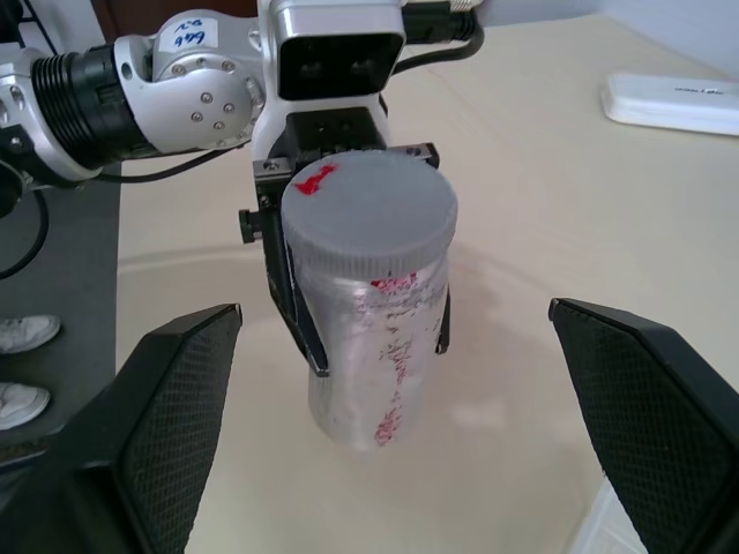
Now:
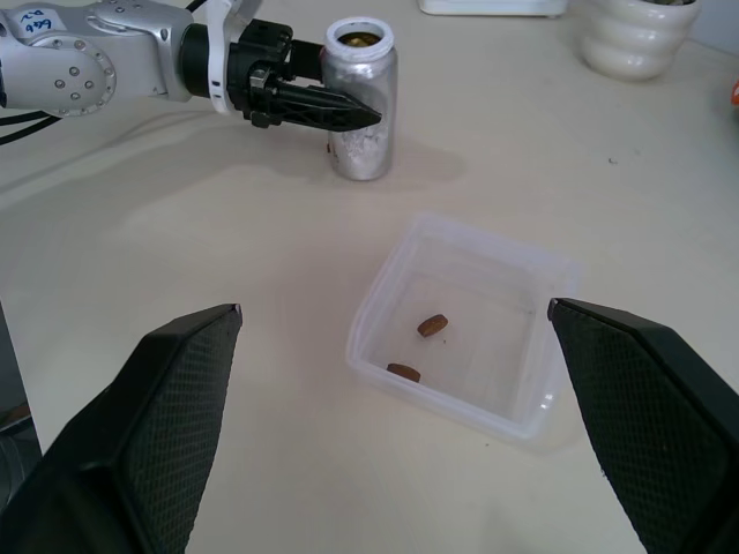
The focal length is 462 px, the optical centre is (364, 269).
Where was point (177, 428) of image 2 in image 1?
on the gripper
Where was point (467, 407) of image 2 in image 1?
out of view
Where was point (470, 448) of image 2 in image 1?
out of view
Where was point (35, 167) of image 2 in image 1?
[187, 260]
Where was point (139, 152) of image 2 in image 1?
hidden
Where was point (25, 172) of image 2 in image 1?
[178, 264]
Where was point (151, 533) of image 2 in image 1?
on the gripper
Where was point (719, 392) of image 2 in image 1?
on the gripper
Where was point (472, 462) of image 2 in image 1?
out of view
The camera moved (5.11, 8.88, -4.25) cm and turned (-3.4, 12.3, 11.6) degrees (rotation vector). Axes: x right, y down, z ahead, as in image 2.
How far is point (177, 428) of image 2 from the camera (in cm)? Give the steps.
Match in image 1: it moves with the camera, so can't triangulate
Depth: about 6.8 cm
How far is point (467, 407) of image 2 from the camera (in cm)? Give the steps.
Match in image 1: out of view, so can't triangulate
Depth: about 23.9 cm
